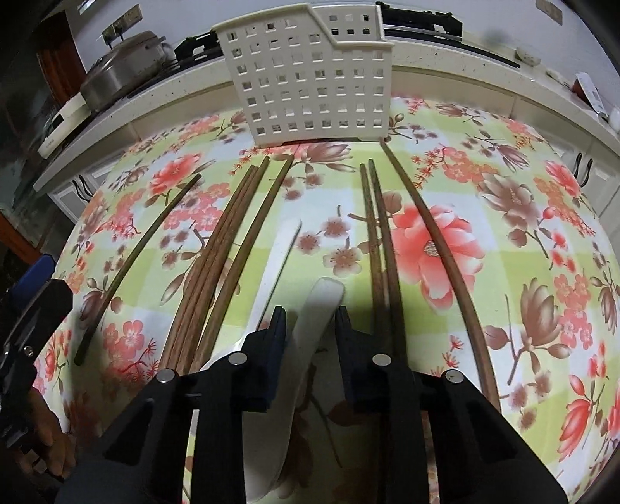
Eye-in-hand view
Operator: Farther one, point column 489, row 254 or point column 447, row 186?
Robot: Point column 447, row 186.
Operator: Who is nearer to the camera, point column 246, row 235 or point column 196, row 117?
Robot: Point column 246, row 235.
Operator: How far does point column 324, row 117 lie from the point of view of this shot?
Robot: Roughly 20.1 centimetres.
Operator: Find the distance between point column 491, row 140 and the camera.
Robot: Roughly 21.5 centimetres.
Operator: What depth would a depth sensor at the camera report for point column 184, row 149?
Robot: Roughly 28.1 centimetres.
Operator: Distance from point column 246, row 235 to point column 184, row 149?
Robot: Roughly 22.0 centimetres.
